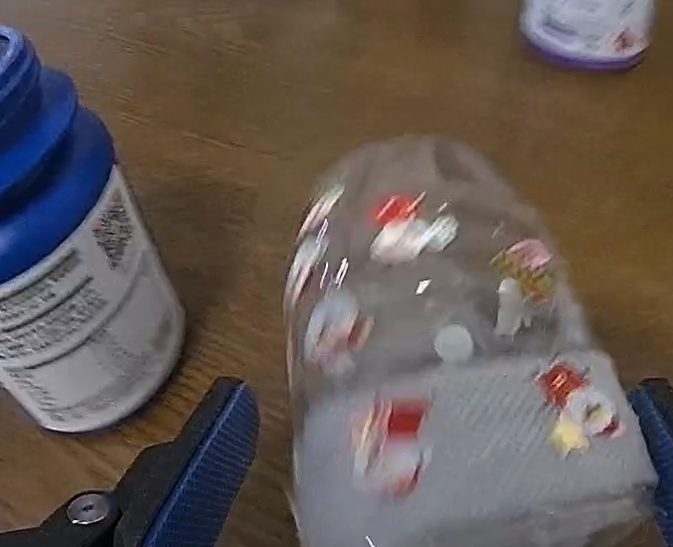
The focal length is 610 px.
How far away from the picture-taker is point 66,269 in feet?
0.393

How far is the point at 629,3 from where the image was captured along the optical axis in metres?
0.221

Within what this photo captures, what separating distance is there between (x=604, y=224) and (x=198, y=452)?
15.6 centimetres

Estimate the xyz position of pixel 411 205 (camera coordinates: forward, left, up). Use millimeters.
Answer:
(117, -14, 13)

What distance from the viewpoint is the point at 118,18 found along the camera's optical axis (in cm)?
33.0

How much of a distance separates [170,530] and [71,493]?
0.289 ft

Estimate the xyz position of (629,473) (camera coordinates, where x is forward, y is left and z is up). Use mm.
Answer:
(82, -44, -32)

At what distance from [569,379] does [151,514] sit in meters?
0.066

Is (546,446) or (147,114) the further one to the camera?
(147,114)

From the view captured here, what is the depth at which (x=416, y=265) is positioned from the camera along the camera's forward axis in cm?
10.7

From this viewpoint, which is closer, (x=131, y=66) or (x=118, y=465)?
(x=118, y=465)

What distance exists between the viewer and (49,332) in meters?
0.125

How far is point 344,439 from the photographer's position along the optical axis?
0.302 ft

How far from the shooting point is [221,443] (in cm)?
10.1

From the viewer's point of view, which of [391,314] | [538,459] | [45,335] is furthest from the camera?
[45,335]

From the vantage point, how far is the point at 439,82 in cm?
25.2

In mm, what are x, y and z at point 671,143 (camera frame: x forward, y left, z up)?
(216, -134, 51)

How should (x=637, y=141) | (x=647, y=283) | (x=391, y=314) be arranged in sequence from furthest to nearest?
1. (x=637, y=141)
2. (x=647, y=283)
3. (x=391, y=314)

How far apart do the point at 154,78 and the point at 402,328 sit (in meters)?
0.228

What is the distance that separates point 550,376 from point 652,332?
93 mm

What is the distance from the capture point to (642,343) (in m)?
0.160

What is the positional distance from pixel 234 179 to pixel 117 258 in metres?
0.095
